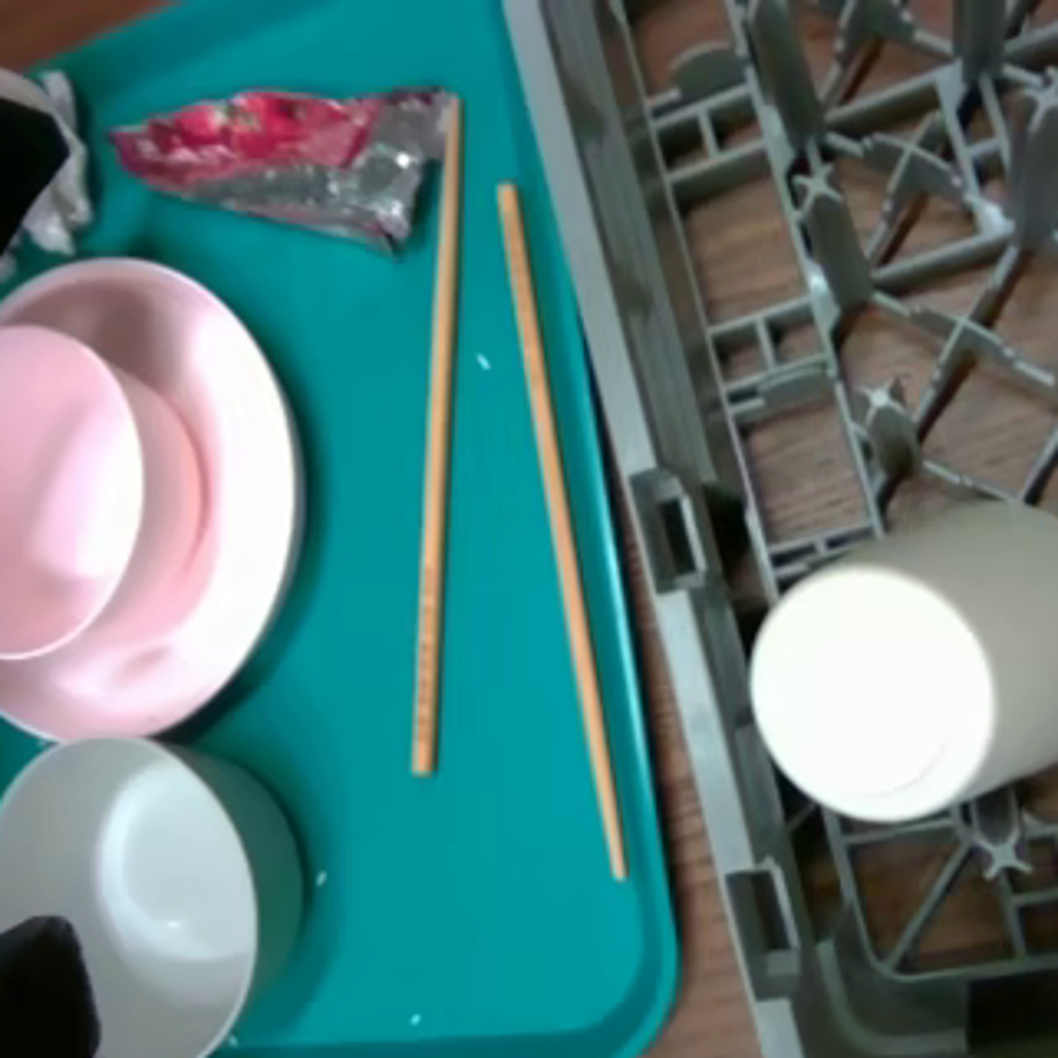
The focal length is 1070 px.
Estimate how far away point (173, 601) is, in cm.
39.2
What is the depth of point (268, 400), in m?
0.38
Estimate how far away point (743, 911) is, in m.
0.24
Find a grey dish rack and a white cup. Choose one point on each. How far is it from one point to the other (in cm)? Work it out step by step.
Grey dish rack: at (1046, 130), depth ~ 23.8 cm
White cup: at (944, 654), depth ~ 21.7 cm
Difference in the image plane ~ 12.0 cm
Depth difference = 23.8 - 21.7 = 2.1 cm
Distance = sqrt(difference in the image plane**2 + depth difference**2) = sqrt(12.0**2 + 2.1**2) = 12.2 cm
